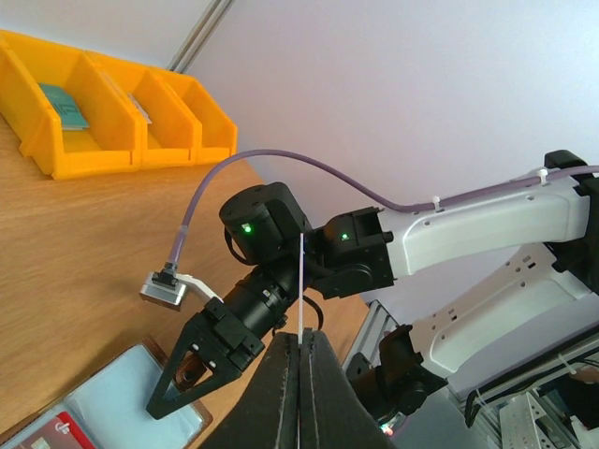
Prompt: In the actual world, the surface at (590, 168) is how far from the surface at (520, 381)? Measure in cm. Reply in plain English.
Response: The surface at (520, 381) lies at a distance from the surface at (590, 168) of about 56.2 centimeters.

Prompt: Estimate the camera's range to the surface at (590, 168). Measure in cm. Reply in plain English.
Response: The camera is separated from the surface at (590, 168) by 33.6 centimeters.

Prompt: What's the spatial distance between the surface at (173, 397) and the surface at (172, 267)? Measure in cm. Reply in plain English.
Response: The real-world distance between the surface at (173, 397) and the surface at (172, 267) is approximately 11.5 centimeters.

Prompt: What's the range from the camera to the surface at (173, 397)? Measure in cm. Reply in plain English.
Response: The distance from the camera to the surface at (173, 397) comes out to 31.1 centimeters.

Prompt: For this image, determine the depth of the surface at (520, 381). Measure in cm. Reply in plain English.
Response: The distance between the lens and the surface at (520, 381) is 72.4 centimeters.

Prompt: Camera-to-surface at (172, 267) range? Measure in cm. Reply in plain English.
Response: The depth of the surface at (172, 267) is 35.1 centimeters.

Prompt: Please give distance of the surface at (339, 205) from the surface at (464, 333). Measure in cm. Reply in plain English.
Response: The distance of the surface at (339, 205) from the surface at (464, 333) is about 42.7 centimeters.

